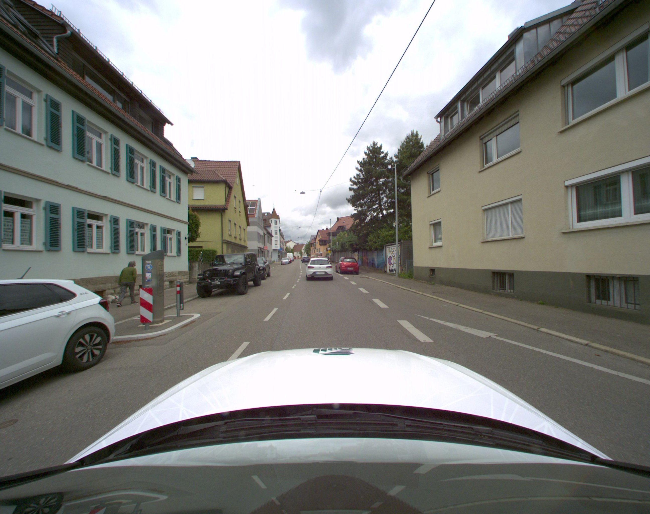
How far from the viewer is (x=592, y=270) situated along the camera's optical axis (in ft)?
20.4

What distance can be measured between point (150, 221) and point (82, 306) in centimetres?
930

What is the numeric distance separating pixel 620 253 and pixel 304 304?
8086 millimetres

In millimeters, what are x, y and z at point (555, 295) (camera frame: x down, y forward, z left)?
(1164, 7128, -6607)

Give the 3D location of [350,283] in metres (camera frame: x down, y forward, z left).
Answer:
(1.56, 13.74, -1.18)

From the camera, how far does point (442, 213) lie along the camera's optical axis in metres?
12.5

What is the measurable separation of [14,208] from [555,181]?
14.8 metres

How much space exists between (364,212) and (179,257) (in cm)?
1500

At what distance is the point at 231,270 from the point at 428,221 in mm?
10636

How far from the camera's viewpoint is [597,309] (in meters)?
6.11

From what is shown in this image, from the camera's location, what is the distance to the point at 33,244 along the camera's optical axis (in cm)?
681

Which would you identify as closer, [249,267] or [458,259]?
[458,259]

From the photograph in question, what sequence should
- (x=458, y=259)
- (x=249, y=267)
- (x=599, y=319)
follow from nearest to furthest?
(x=599, y=319) → (x=458, y=259) → (x=249, y=267)

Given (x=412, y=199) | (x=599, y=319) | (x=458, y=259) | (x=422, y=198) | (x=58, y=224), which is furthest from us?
(x=412, y=199)

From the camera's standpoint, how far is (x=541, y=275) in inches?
295

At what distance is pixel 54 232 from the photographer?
7.12 meters

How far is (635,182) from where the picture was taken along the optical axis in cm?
566

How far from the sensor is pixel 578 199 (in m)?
7.54

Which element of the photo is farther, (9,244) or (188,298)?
(188,298)

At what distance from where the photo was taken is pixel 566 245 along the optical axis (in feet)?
22.3

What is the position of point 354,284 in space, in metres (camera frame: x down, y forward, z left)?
(1.55, 13.02, -1.32)

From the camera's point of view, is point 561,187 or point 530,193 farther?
point 530,193

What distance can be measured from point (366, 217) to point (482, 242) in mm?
14412
